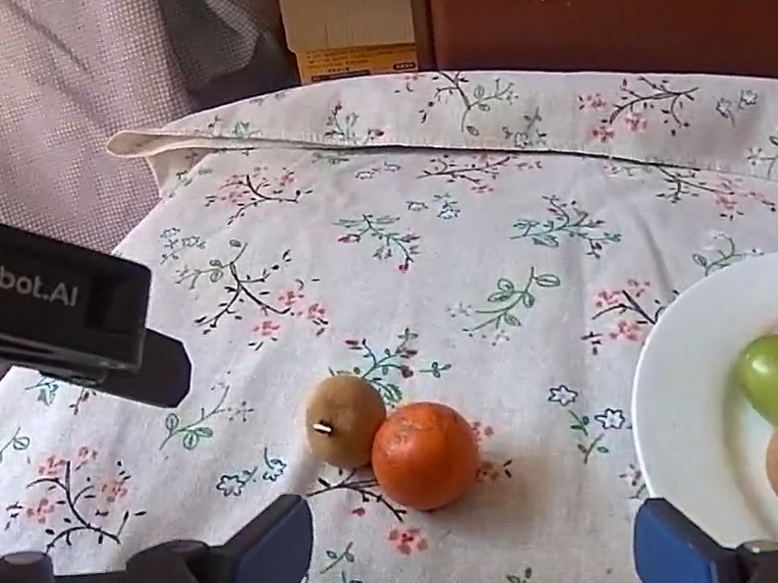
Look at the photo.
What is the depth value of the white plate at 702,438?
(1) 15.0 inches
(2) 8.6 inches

(2) 8.6 inches

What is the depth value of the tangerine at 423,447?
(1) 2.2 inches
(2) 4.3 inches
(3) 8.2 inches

(3) 8.2 inches

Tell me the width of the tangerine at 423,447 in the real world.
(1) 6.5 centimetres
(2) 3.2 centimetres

(2) 3.2 centimetres

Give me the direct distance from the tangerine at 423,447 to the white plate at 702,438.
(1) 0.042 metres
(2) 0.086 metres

(2) 0.086 metres

